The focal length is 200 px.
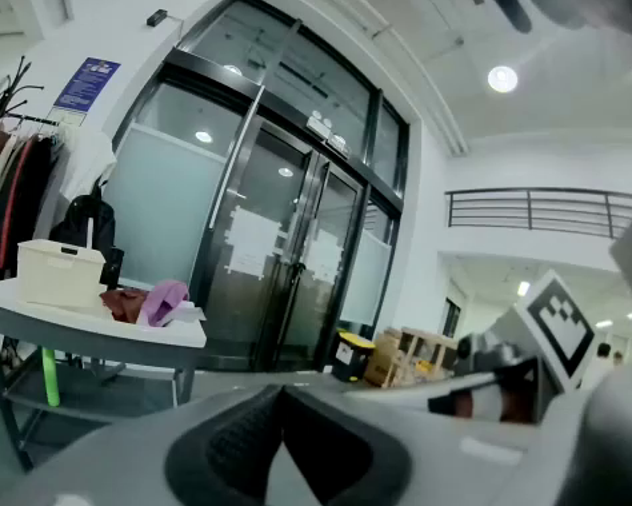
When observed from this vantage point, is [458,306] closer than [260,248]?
No

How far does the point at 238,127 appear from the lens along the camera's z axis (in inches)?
67.60

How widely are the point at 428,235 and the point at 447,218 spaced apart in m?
1.056

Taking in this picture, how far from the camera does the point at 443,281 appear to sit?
4.253 m

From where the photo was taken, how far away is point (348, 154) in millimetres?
2452

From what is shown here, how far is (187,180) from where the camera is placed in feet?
4.639

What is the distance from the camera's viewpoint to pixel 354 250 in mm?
2555

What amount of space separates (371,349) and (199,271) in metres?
2.220

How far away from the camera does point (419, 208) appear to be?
3.211 metres

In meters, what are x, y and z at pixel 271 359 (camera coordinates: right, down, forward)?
(-0.441, 1.110, 1.863)

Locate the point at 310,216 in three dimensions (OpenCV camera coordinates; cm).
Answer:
(-5.9, -38.0, 213.6)

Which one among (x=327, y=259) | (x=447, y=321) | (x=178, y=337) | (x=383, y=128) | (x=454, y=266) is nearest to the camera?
(x=178, y=337)

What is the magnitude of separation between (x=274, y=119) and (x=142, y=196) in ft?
4.739

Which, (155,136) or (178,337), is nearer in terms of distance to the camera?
(178,337)

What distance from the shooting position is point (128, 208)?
3.681 ft

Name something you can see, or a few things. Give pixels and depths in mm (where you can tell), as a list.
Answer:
- basket [60,275]
- yellow-lidded bin [352,353]: 2243 mm
- pink-purple towel [162,301]: 577 mm

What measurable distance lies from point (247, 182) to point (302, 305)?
1.364 metres

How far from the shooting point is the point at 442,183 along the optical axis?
13.168ft
